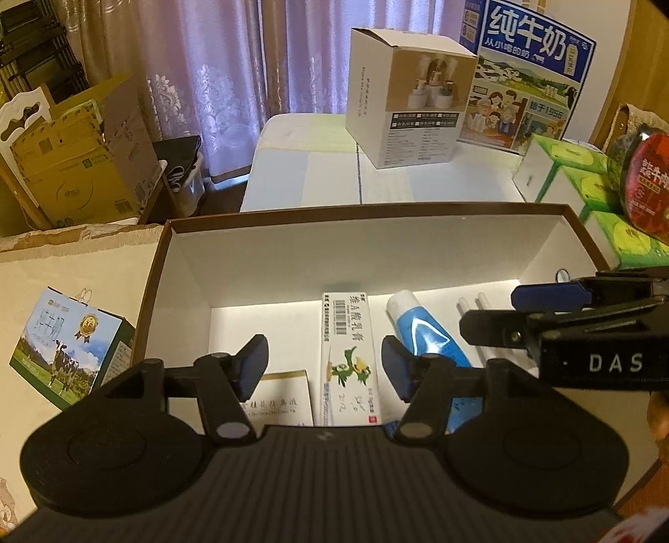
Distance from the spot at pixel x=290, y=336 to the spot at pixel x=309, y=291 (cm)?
4.4 centimetres
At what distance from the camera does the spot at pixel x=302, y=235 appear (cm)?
22.1 centimetres
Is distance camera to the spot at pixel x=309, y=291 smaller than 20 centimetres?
no
